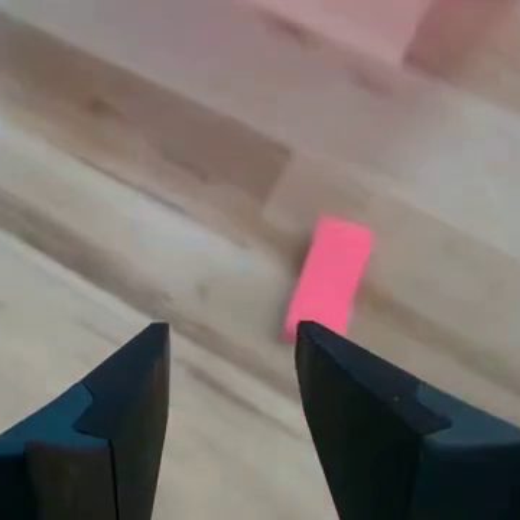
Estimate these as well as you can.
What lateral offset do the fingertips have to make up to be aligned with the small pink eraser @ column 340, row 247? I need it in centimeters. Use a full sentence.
Relative to the jaws, the side-to-side position of the small pink eraser @ column 340, row 247 is 4.5 cm right.
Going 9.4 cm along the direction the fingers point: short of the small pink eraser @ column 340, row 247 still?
No.
